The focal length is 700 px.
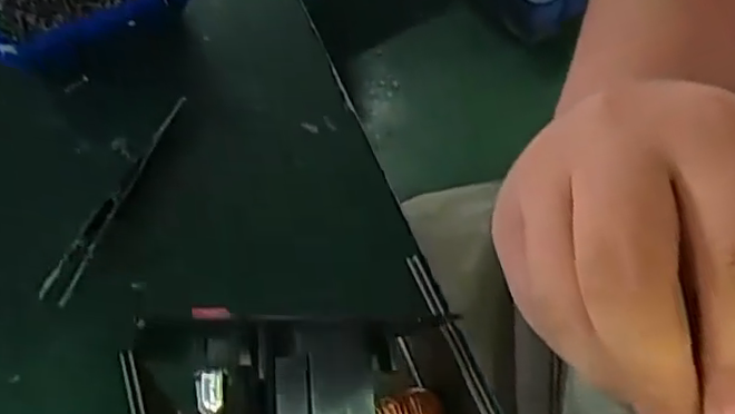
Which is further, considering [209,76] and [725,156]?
[209,76]

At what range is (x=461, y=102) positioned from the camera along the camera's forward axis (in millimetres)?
1403

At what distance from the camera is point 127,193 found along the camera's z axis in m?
0.315

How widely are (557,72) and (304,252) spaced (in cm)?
121.2

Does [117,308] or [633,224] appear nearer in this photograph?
[633,224]

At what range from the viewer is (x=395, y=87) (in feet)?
4.694

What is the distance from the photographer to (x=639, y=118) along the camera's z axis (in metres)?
0.172

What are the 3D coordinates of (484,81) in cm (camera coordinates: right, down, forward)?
(23.8, -25.4, 141.3)

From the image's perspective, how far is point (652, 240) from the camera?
158 millimetres

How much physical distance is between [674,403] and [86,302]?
9.04 inches

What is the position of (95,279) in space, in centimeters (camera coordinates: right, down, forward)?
(-11.5, 3.1, 29.5)

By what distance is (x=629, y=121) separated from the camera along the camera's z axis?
0.566ft

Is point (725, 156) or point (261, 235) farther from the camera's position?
point (261, 235)

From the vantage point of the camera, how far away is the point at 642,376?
0.523ft

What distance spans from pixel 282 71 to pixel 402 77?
1083mm

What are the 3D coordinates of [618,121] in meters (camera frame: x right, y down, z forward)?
(0.062, -0.021, 0.173)

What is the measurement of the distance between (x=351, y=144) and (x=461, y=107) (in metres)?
1.090

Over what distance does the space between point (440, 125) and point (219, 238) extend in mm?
1118

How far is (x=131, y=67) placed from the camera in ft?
1.193

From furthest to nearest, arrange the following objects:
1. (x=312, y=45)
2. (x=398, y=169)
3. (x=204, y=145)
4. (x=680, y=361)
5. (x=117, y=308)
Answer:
(x=398, y=169) > (x=312, y=45) > (x=204, y=145) > (x=117, y=308) > (x=680, y=361)

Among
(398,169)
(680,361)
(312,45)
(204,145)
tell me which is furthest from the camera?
(398,169)

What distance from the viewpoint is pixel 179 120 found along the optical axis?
1.115 ft
